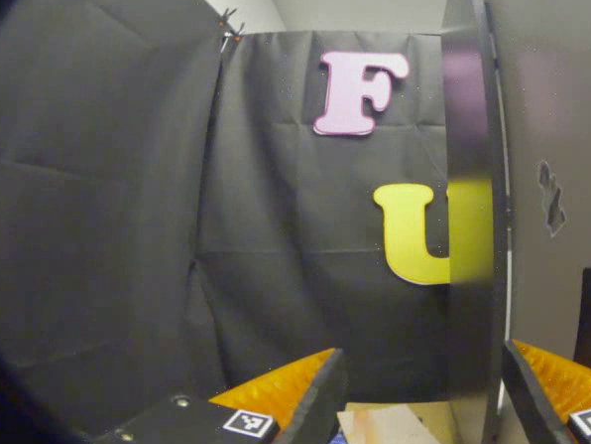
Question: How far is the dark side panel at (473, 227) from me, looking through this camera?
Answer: 15.8 in, roughly.

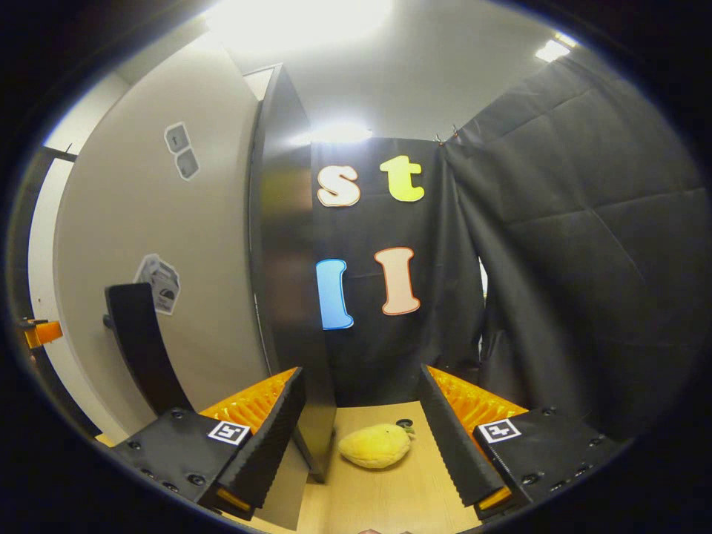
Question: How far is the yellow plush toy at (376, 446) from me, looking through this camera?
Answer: 16.5 in, roughly.

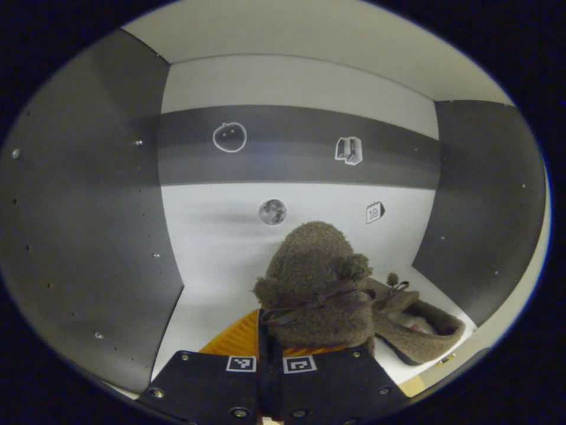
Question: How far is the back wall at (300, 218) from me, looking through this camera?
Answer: 11.3 in, roughly.

